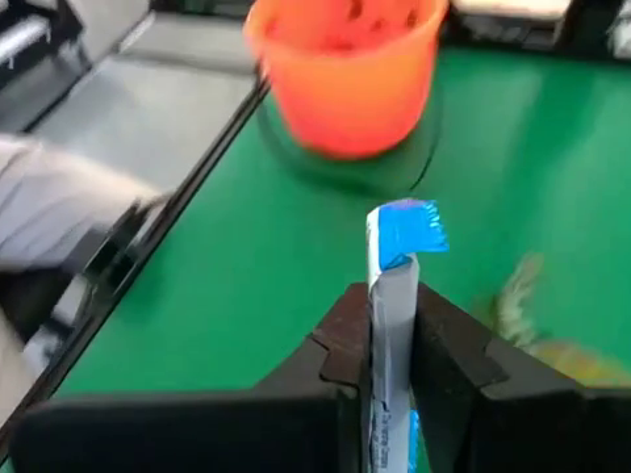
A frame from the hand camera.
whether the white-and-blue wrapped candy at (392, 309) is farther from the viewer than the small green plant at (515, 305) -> No
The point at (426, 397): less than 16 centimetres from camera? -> Yes
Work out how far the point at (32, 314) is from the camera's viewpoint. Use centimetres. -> It's about 75.8 centimetres away.
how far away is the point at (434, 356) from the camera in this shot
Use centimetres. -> It's about 7.6 centimetres away.
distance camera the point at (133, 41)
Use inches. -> The point at (133, 41) sits about 97.7 inches away.
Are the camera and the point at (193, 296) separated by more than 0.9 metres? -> No
